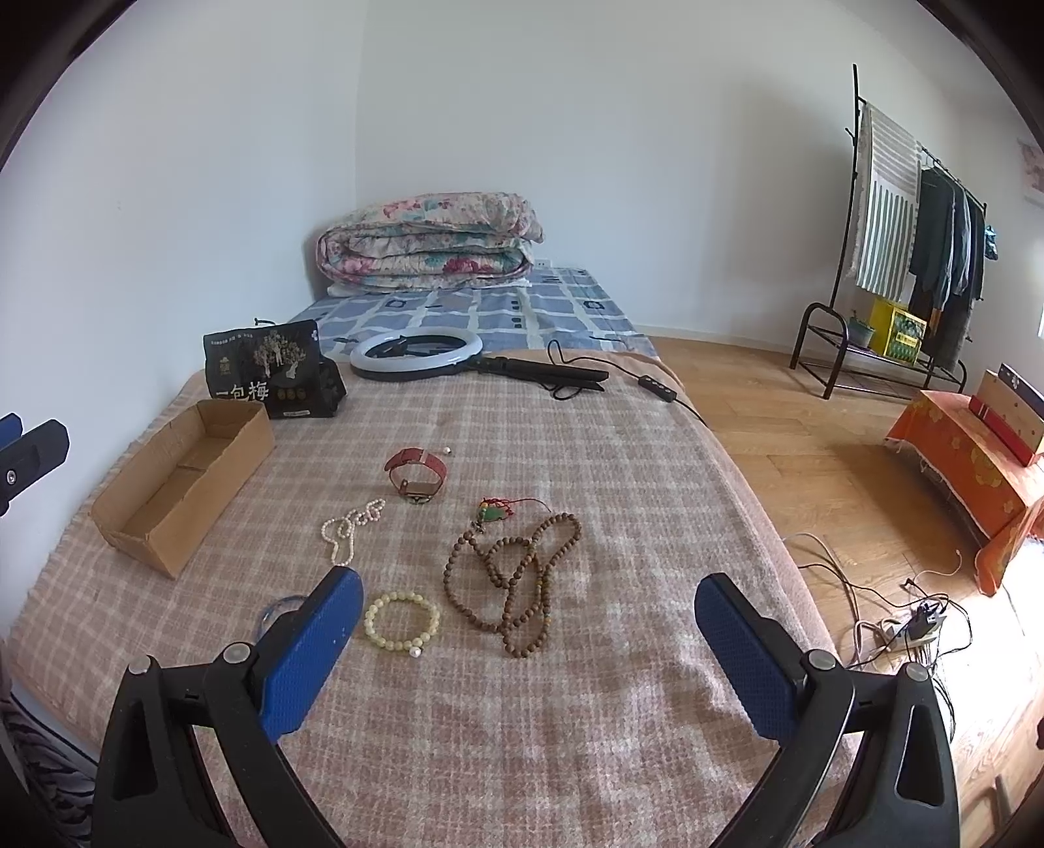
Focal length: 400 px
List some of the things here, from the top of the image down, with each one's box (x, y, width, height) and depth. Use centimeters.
1. folded floral quilt: [316, 192, 227, 98]; 113.8 cm
2. black snack bag: [203, 320, 143, 99]; 50.5 cm
3. white ring light: [350, 327, 132, 47]; 65.0 cm
4. red strap watch: [384, 447, 63, 57]; 41.4 cm
5. white pearl bracelet: [364, 592, 76, 66]; 27.2 cm

